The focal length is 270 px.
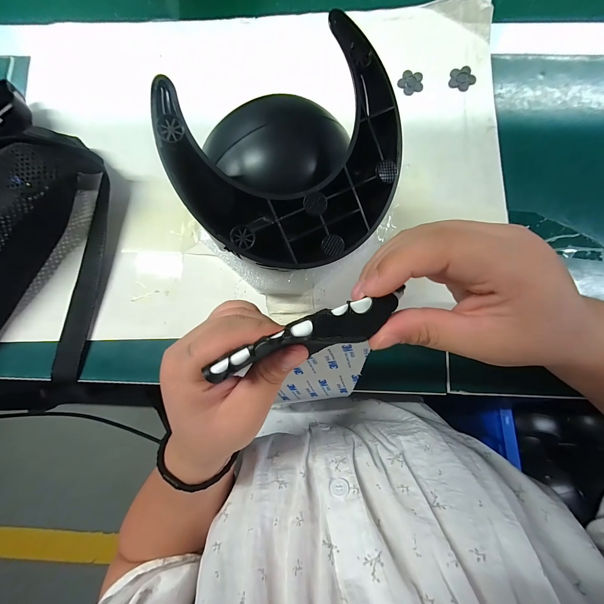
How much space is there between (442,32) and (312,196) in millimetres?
310

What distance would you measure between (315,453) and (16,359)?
0.295 m

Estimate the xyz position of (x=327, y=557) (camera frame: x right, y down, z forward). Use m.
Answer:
(0.015, 0.152, 0.160)

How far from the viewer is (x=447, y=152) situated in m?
0.266

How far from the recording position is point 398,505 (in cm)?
16.7

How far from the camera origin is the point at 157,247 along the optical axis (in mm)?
261

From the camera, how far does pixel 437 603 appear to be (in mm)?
134

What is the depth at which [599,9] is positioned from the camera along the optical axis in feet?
0.927

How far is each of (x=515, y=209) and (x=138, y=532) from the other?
44.6 centimetres

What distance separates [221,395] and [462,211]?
26.7 centimetres

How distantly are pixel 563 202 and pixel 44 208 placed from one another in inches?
19.42

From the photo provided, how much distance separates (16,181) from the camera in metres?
0.223

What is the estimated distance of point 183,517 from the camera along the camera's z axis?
0.210 m

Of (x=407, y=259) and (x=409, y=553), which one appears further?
(x=409, y=553)

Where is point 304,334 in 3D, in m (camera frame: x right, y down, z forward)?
(0.001, 0.015, 0.123)

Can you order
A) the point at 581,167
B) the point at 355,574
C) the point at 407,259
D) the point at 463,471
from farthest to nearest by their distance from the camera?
the point at 581,167, the point at 463,471, the point at 355,574, the point at 407,259

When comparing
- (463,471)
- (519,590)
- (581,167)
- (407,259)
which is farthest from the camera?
(581,167)

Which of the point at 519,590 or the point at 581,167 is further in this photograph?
the point at 581,167

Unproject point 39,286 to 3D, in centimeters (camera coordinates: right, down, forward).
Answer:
(-25.4, -1.5, 26.0)

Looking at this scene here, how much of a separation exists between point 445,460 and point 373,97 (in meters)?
0.232

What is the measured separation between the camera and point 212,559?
174 mm

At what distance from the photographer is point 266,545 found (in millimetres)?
170

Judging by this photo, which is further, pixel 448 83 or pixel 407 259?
pixel 448 83
